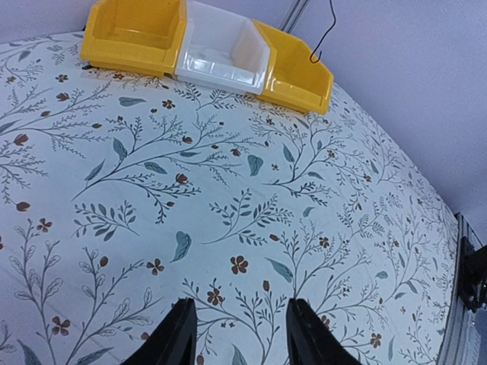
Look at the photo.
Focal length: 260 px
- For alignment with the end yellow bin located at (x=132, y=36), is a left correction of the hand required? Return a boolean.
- true
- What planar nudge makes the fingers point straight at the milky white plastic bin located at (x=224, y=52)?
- left: 3.3 cm, up: 10.8 cm
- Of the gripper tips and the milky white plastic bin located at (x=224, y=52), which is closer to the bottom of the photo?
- the gripper tips
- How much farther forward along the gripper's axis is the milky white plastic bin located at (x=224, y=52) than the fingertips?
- 43.5 cm
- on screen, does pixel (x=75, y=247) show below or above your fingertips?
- above
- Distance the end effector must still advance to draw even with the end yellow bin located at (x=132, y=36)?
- 36.3 cm
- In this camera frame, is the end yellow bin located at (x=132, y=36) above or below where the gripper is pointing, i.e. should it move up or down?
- up
